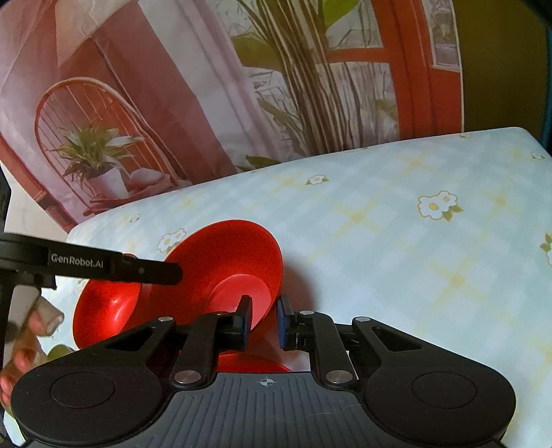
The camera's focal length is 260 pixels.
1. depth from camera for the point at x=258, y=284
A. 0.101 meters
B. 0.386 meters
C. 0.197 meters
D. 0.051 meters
C
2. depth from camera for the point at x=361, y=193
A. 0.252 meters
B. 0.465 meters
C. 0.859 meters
A
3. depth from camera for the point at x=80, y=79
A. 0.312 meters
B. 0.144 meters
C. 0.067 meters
A
